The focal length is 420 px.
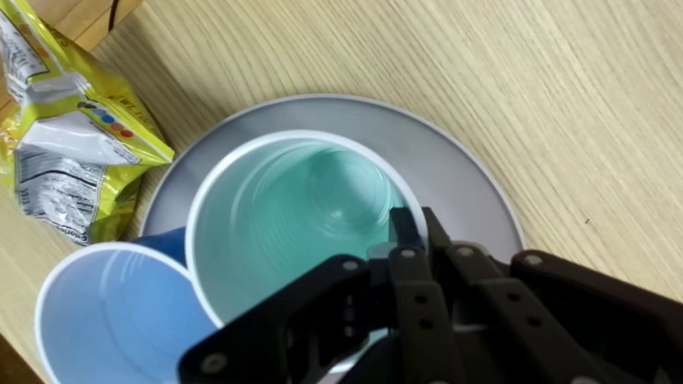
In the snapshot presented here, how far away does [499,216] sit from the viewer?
0.876 feet

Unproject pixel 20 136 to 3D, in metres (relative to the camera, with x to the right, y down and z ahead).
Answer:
(-0.167, -0.029, 0.215)

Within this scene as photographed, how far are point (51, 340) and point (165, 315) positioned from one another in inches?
2.57

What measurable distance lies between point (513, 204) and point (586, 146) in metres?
0.054

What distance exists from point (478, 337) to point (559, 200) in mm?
204

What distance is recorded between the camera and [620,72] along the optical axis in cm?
24.8

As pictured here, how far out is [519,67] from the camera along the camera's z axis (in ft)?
0.831

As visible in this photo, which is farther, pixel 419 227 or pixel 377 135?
pixel 377 135

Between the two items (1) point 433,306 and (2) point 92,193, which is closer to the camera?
(1) point 433,306

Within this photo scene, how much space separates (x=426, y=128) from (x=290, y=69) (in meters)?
0.095

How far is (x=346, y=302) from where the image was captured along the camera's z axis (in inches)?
4.58

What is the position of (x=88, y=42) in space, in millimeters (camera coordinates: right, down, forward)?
(-614, -364, 1004)

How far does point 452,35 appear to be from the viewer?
0.254 m

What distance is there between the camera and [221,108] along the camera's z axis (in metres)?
0.279

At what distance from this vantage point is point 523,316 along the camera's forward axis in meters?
0.092

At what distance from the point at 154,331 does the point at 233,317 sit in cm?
9.5

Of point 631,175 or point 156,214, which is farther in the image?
point 156,214

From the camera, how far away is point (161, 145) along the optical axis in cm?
22.1

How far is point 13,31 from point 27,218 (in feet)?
0.526

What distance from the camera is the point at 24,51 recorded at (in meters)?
0.213

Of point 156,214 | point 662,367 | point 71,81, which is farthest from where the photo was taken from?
point 156,214

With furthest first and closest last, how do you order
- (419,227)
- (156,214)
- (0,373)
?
(0,373), (156,214), (419,227)

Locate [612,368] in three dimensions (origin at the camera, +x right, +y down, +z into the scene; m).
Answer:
(0.055, 0.036, 0.084)
